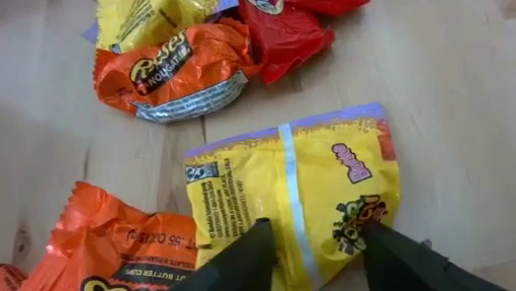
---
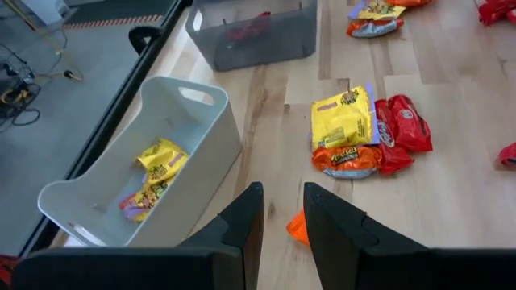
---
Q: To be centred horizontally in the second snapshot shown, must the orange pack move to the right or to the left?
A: left
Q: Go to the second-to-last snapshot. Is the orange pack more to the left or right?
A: left
